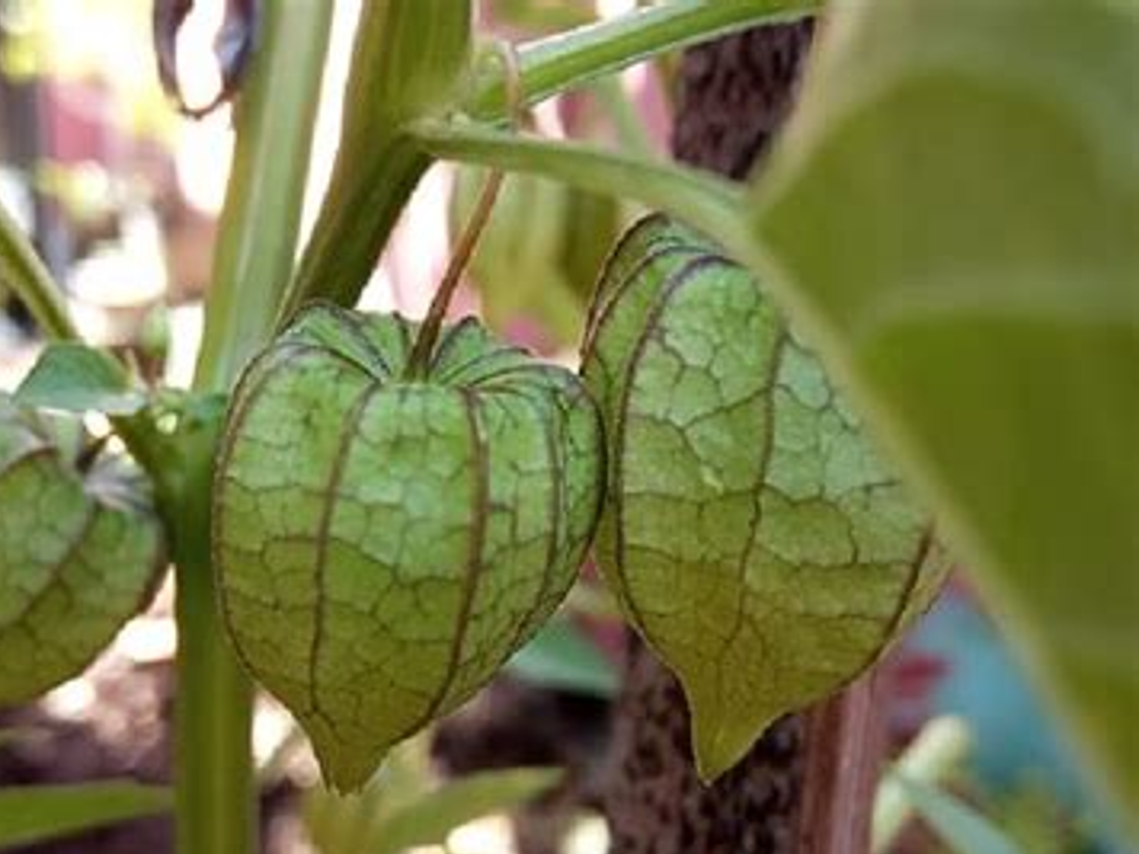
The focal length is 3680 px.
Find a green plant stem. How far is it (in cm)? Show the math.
Pixel: (596, 174)
Endpoints: (411, 126), (743, 215)
Span in pixels = √((743 - 411)² + (215 - 126)²) = 344 px
Actual span ≈ 2.4 cm
Depth = focal length · actual span / span in pixels = 3680 · 2.4 / 344 = 25.7 cm
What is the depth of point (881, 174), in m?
0.191
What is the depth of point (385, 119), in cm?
28.8
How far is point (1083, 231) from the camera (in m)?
0.185
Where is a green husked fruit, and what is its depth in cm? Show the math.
Pixel: (743, 494)
Endpoints: (647, 219), (807, 698)
Span in pixels = √((807 - 647)² + (698 - 219)²) = 505 px
Actual span ≈ 3.7 cm
Depth = focal length · actual span / span in pixels = 3680 · 3.7 / 505 = 27.0 cm
